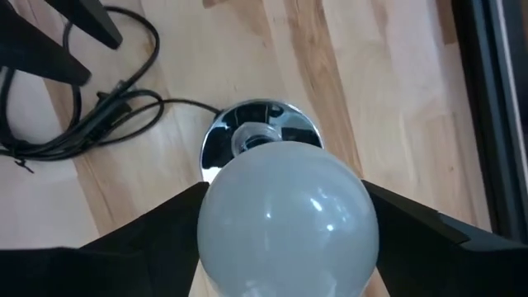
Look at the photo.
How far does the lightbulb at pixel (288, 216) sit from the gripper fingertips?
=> Approx. 3.7 cm.
